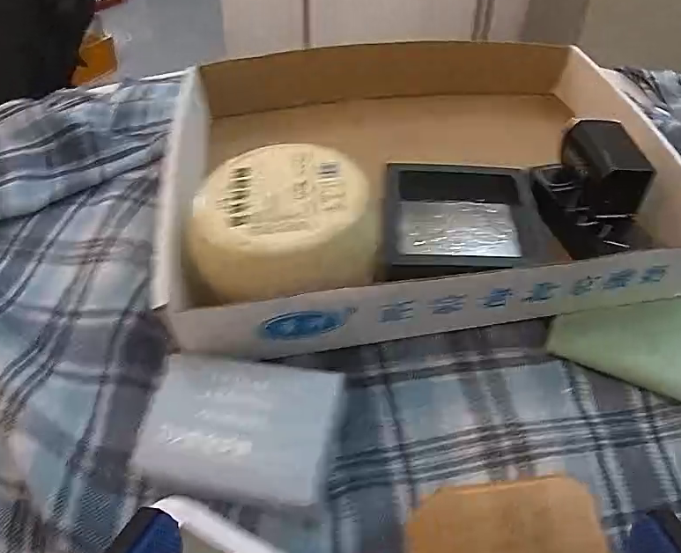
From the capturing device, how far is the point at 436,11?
60.28 inches

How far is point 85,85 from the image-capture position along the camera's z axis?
1956 mm

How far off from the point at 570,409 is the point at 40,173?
1.016 ft

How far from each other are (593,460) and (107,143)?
31.2 cm

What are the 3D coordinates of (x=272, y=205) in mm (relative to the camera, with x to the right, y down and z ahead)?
(-25, -26, 196)

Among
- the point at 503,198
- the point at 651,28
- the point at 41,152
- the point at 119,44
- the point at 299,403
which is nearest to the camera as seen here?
the point at 299,403

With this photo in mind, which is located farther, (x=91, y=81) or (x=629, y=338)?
(x=91, y=81)

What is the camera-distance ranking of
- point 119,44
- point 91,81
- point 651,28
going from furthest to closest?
point 119,44, point 91,81, point 651,28

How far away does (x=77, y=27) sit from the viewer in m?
1.19

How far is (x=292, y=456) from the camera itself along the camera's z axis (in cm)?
16.2

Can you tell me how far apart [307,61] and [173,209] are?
14.3 centimetres

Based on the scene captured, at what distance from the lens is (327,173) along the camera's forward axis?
0.680 ft

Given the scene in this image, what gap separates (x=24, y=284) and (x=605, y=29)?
1.31 metres

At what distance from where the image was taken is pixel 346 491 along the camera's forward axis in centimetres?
17.2

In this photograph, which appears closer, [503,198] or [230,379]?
[230,379]

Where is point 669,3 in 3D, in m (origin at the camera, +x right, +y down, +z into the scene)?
(0.752, -0.696, 1.008)

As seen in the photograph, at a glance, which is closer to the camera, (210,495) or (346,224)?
(210,495)

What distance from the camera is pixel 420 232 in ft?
0.76

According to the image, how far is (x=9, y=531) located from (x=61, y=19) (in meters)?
1.36

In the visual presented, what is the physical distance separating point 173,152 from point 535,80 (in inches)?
9.24

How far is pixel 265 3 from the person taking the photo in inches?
60.51

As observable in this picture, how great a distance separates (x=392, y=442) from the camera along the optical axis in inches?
7.35

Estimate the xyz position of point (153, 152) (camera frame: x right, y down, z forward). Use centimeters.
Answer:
(-11.2, -7.6, 30.7)
